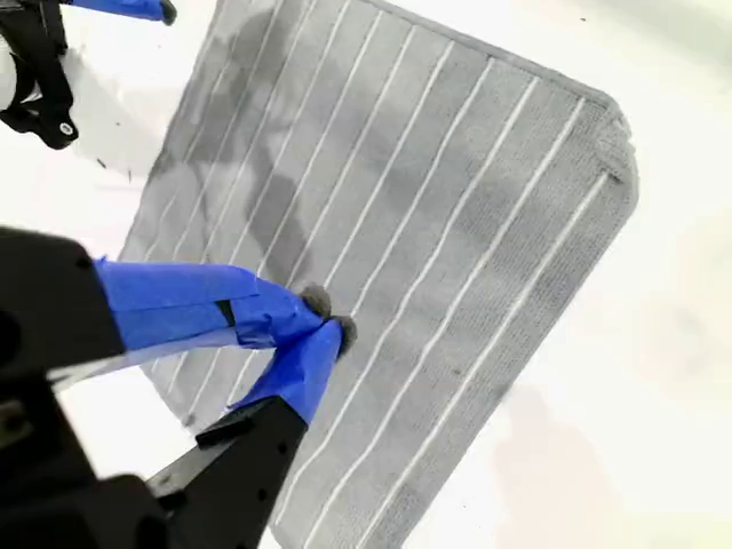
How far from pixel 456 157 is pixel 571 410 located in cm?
12.3

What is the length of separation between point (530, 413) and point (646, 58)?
154mm

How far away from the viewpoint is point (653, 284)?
0.21 m

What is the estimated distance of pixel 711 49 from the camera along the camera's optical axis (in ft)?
0.63

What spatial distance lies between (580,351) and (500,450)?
0.06m

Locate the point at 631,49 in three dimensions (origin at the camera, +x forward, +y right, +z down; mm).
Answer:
(206, 104, -89)

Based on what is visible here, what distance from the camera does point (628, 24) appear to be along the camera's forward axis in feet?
0.67

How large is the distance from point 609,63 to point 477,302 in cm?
11.2

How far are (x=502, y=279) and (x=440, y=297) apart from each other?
30 mm

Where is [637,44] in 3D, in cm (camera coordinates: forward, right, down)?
(20.4, 10.5, -9.0)

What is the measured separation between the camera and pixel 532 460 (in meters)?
0.23

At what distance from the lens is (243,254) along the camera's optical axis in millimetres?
311

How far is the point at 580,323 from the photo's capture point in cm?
22.4

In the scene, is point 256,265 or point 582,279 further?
point 256,265

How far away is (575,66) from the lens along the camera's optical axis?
0.22 metres

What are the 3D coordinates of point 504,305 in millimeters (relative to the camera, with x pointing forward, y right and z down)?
(231, 60, 14)

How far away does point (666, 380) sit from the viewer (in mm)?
205

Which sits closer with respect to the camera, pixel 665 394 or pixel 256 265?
pixel 665 394

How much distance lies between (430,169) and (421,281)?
5.3cm

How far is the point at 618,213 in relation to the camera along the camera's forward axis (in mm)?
205

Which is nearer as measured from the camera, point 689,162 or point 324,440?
point 689,162
